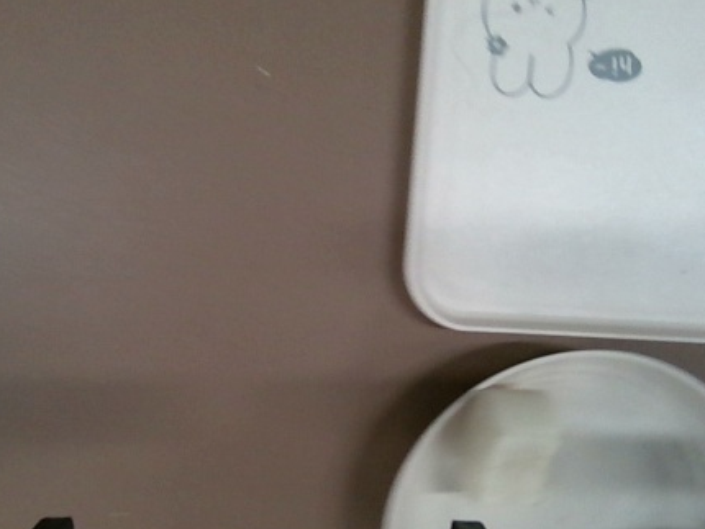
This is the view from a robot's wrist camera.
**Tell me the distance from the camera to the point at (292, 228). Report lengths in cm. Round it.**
33 cm

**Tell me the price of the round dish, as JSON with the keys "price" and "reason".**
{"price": null, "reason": "The photo doesn't show what the dish cost."}

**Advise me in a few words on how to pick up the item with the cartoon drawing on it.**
Grip it by the rim and keep it level.

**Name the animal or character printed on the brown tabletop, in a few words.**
None; the tabletop is plain, and the drawing is on the white tray.

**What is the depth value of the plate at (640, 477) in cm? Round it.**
36 cm

